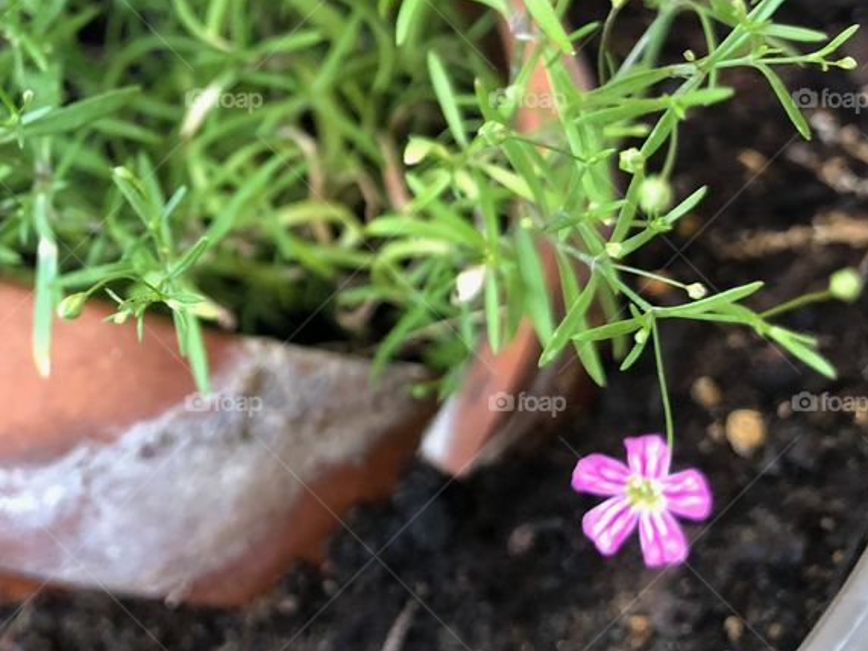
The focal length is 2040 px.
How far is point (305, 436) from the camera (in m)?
0.182
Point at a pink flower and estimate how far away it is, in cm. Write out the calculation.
Position in the image: (642, 500)
Edges: (578, 463), (689, 548)
Size in pixels = sqrt((689 - 578)**2 + (548 - 463)**2) = 140 px
Actual size ~ 1.0 cm
Depth = focal length * actual size / size in pixels = 2040 * 1.0 / 140 = 14.6 cm
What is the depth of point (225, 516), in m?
0.182
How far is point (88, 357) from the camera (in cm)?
17.7
